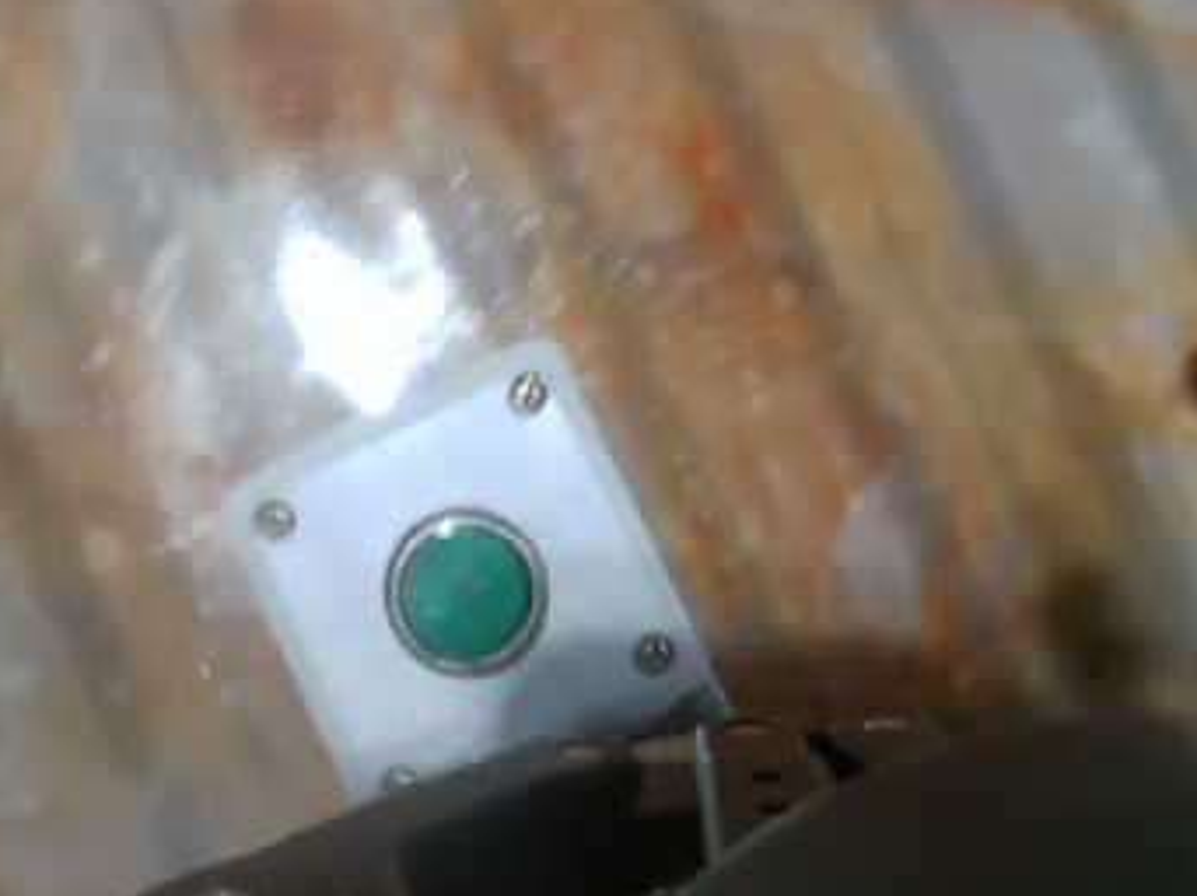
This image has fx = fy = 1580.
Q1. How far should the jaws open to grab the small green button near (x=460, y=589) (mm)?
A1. about 25 mm

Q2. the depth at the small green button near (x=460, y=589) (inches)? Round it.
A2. about 11 in

